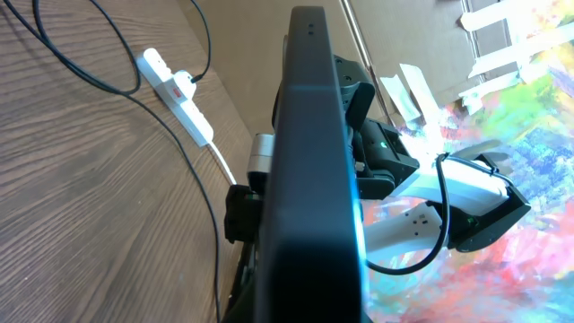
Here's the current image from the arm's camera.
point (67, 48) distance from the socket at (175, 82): 16.8 cm.
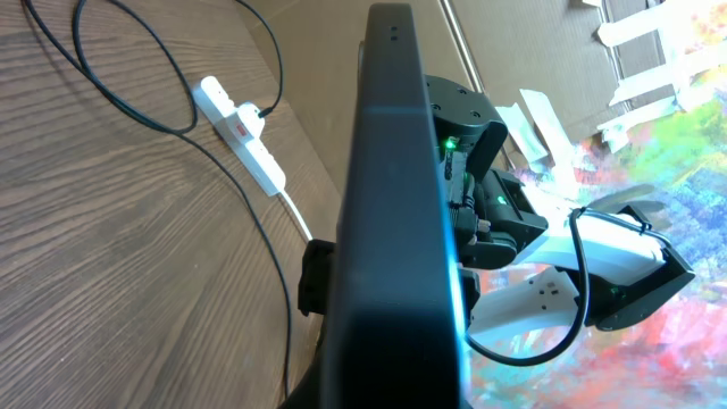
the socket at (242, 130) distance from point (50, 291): 33.5 cm.
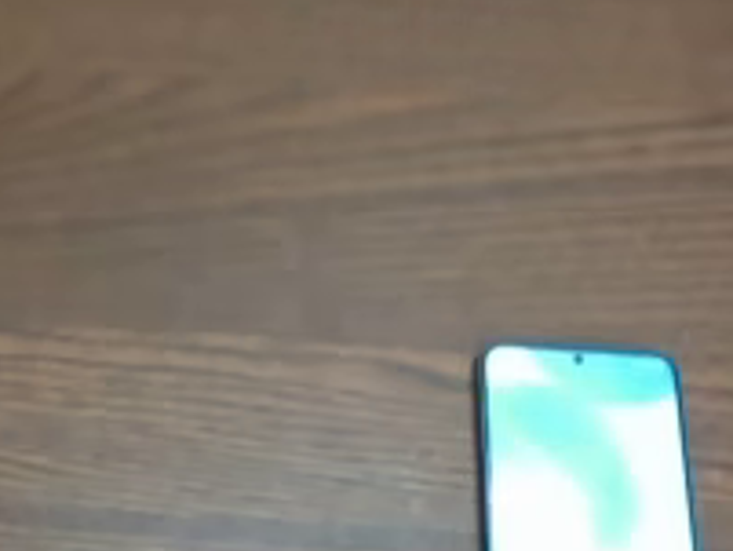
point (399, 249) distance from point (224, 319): 7.9 cm.
